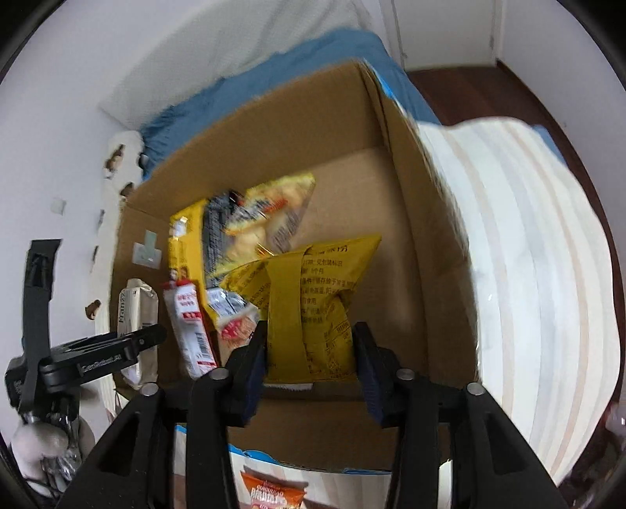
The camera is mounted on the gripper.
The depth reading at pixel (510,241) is 5.7 inches.
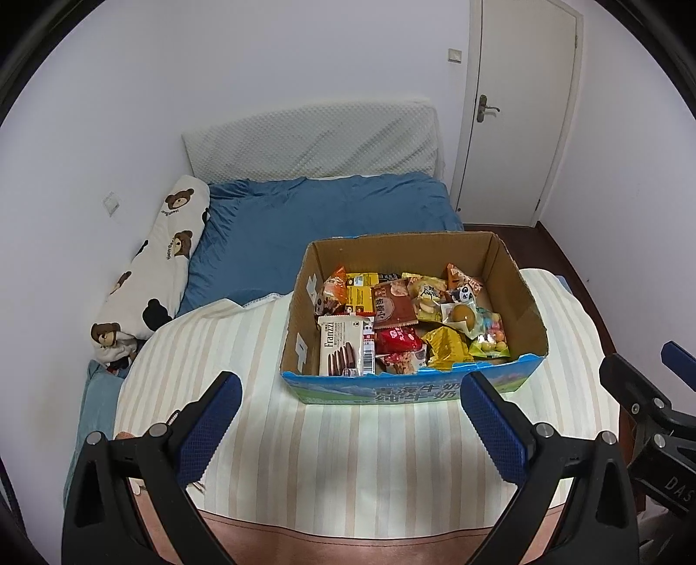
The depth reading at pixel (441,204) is 46.8 inches.
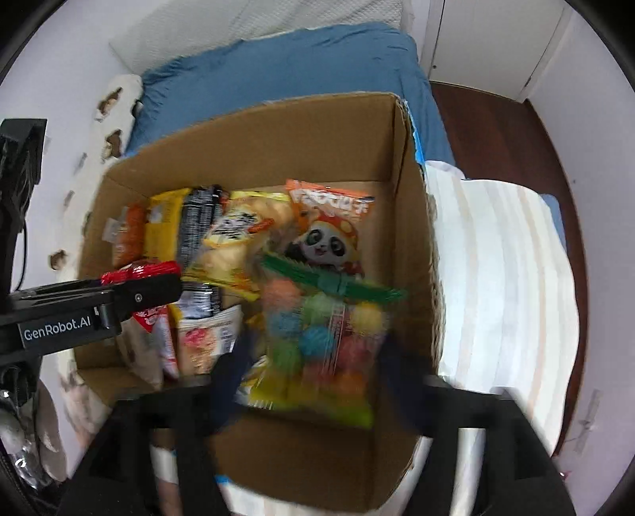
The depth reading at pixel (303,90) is 25.9 inches.
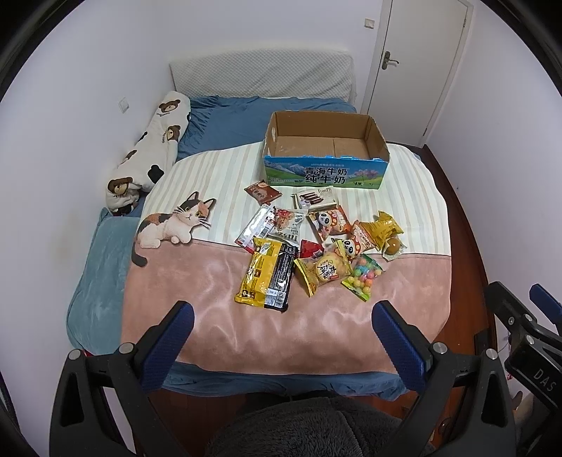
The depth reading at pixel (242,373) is 16.2 inches.
